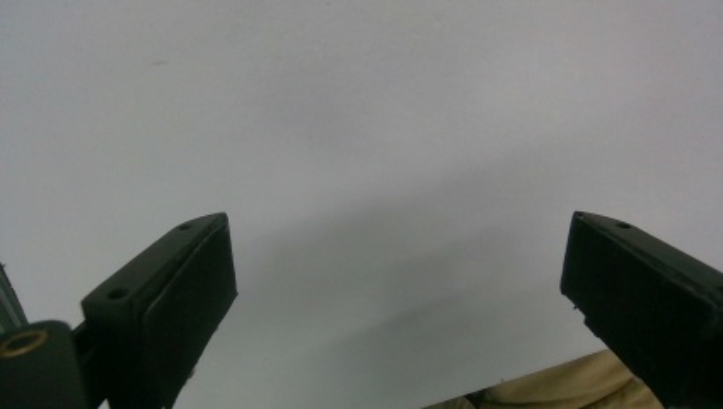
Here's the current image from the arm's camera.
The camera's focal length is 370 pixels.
What distance separates the spot at [406, 341] from the camera (mm)? Use a full sentence. -> Looking through the camera, the spot at [406, 341] is about 183 millimetres away.
Which has the larger depth value, the spot at [258, 144] or the spot at [120, 293]? Use a full sentence. -> Comparing the spot at [258, 144] with the spot at [120, 293], the object at greater depth is the spot at [258, 144].
For the log: distance between the spot at [406, 341] and the spot at [120, 293] (mm)? Use a full sentence. -> A string stretched from the spot at [406, 341] to the spot at [120, 293] would measure 145 millimetres.
How far is the spot at [466, 247] from the spot at [665, 162] (mm)? Use a full sentence. -> The distance separating the spot at [466, 247] and the spot at [665, 162] is roughly 104 millimetres.
How far is the spot at [466, 247] from me, looking through this camera (mm)? Use a full sentence. -> The range from the camera to the spot at [466, 247] is 177 millimetres.
Find out if the spot at [382, 195] is farther than 80 millimetres from the camera
True or false? -> True
the depth at the spot at [665, 162] (mm)? Use a full sentence. -> From where the picture was taken, the spot at [665, 162] is about 176 millimetres away.
The spot at [219, 115] — depth (mm)? Use a full sentence. -> The spot at [219, 115] appears at a camera distance of 159 millimetres.
